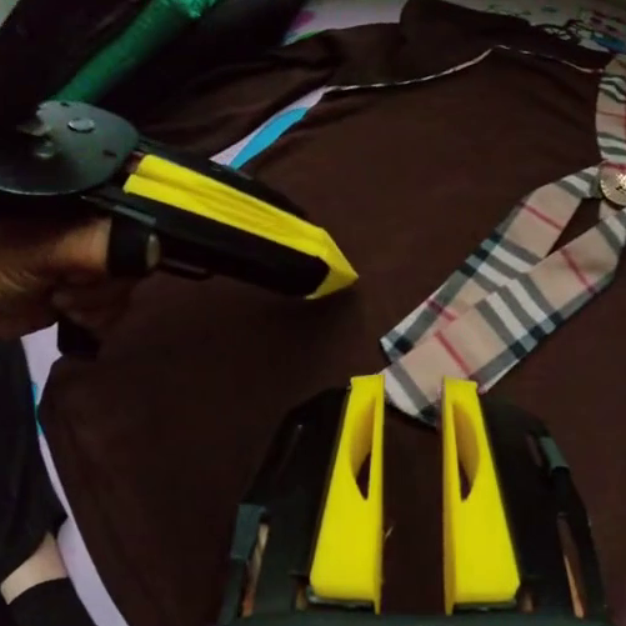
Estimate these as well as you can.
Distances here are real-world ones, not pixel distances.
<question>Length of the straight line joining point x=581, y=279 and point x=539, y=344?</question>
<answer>48 millimetres</answer>
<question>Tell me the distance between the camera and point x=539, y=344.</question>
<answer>156 millimetres</answer>
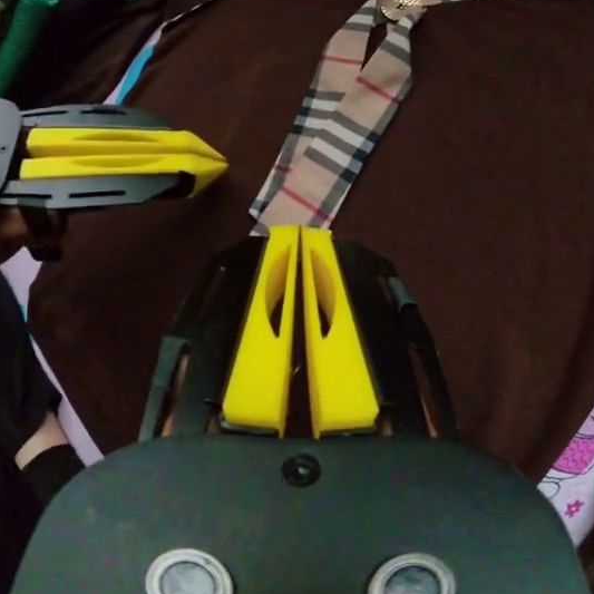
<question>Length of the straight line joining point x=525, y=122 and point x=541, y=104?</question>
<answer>19 millimetres</answer>
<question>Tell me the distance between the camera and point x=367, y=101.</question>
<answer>169 millimetres</answer>
